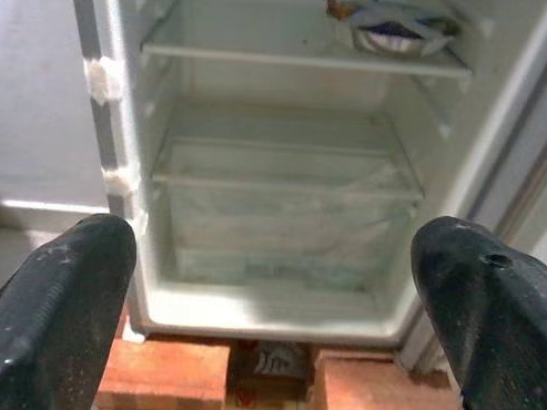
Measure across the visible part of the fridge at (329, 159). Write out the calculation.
Physical span: about 45.3 cm
Endpoints: (101, 159), (546, 159)
Apparent span = 546 - 101 = 445 px
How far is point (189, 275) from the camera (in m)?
0.750
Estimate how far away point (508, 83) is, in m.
0.446
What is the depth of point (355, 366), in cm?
71.3
